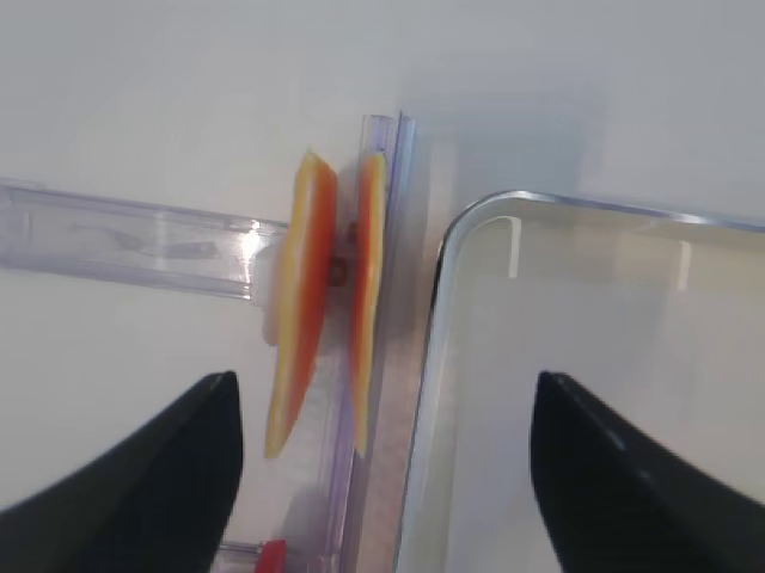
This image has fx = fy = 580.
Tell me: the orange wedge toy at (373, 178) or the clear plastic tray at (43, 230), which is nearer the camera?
the orange wedge toy
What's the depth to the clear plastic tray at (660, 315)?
259 mm
